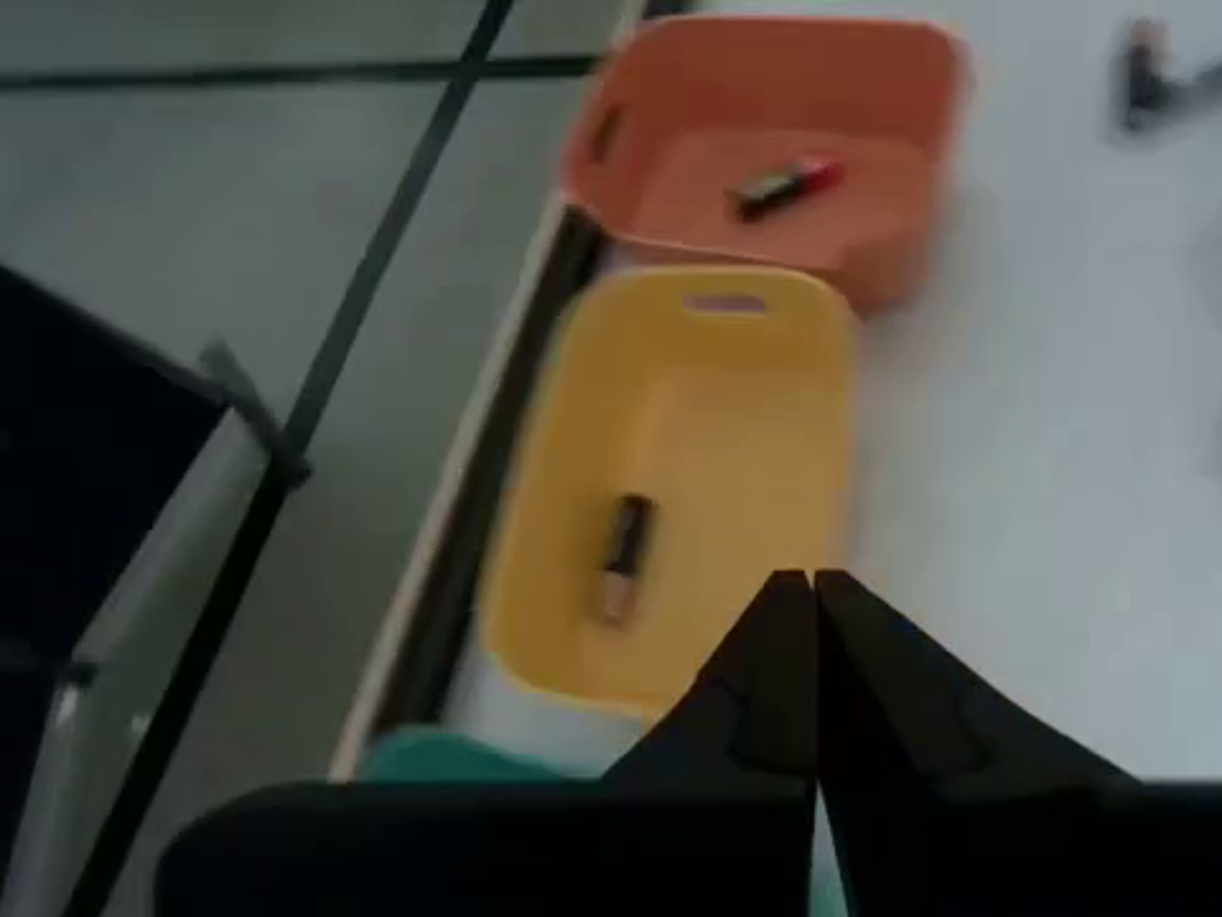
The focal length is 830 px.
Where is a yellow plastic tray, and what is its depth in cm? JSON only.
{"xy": [691, 408], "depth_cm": 33.6}
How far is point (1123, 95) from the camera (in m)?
0.34
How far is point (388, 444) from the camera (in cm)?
148.1
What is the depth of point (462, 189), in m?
1.69
